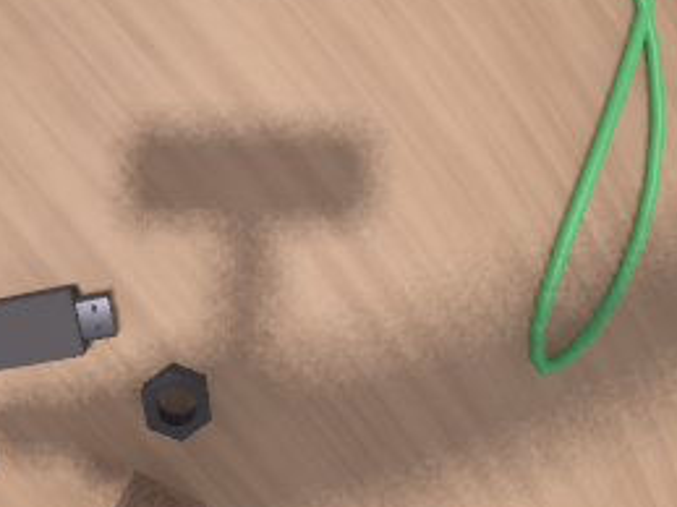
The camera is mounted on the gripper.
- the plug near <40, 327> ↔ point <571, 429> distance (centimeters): 18.3
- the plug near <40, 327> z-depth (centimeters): 16.4
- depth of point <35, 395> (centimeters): 17.7
